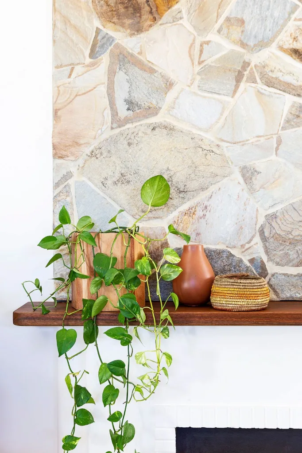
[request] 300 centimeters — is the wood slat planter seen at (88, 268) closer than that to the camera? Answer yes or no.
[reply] yes
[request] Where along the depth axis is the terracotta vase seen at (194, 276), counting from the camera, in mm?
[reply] Its depth is about 1595 millimeters.
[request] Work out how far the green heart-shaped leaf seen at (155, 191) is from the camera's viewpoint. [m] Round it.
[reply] The green heart-shaped leaf seen at (155, 191) sits about 1.51 meters away.
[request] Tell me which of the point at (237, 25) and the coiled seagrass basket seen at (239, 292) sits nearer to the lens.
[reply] The coiled seagrass basket seen at (239, 292) sits closer.
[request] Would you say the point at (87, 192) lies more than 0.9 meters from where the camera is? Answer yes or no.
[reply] yes
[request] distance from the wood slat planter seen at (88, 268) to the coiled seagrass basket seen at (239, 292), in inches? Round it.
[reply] Estimated: 17 inches.
